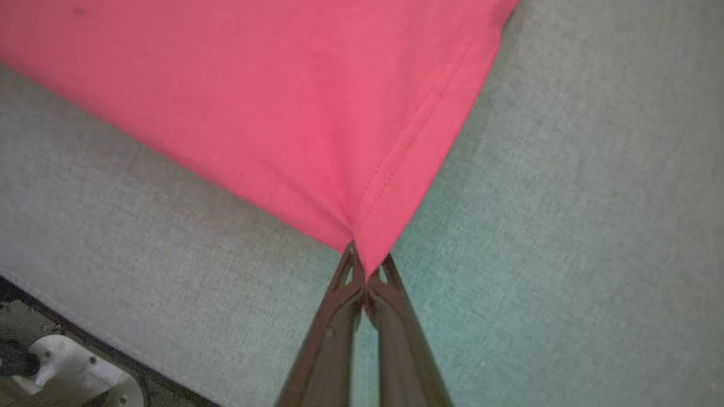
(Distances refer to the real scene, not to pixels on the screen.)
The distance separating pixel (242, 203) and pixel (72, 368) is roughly thirteen centimetres.
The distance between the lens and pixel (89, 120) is fourteen centimetres.
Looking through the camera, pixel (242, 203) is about fourteen centimetres away.
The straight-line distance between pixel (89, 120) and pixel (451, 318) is twenty-one centimetres.
